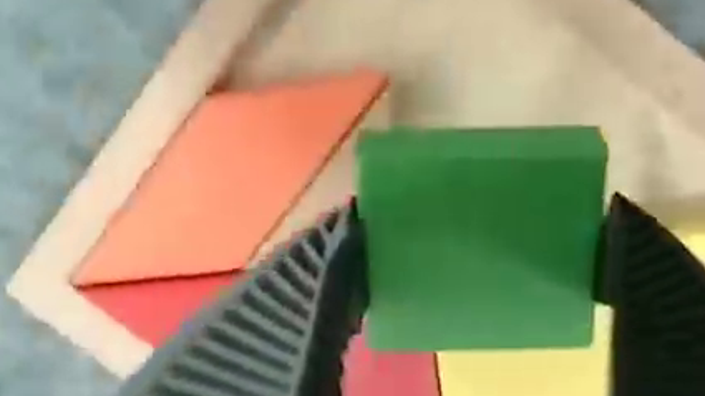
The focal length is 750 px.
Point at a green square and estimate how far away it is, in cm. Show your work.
Position in the image: (480, 217)
Endpoints: (366, 240), (595, 238)
Span in the image = √((595 − 366)² + (240 − 238)²) = 229 px
Actual span ≈ 3.4 cm
Depth = focal length × actual span / span in the image = 750 × 3.4 / 229 = 11.1 cm
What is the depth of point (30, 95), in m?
0.134
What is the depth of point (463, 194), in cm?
11.0
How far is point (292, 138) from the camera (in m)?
0.134
